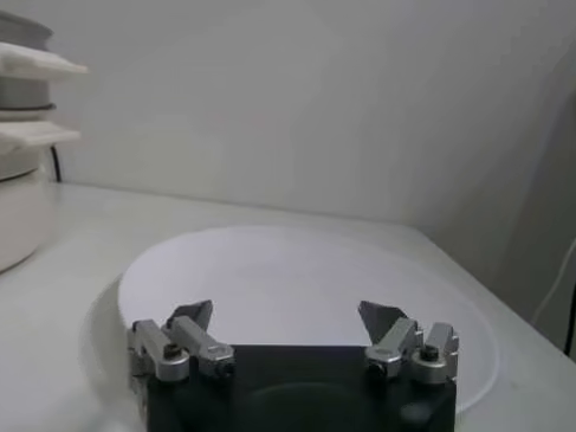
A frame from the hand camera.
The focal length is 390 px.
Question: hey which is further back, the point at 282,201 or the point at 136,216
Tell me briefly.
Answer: The point at 282,201 is more distant.

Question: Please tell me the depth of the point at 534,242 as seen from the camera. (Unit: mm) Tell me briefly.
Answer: Roughly 739 mm.

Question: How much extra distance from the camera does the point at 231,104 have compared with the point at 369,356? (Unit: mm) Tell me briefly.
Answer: Roughly 478 mm.

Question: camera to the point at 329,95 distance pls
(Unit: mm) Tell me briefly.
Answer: 633 mm from the camera.

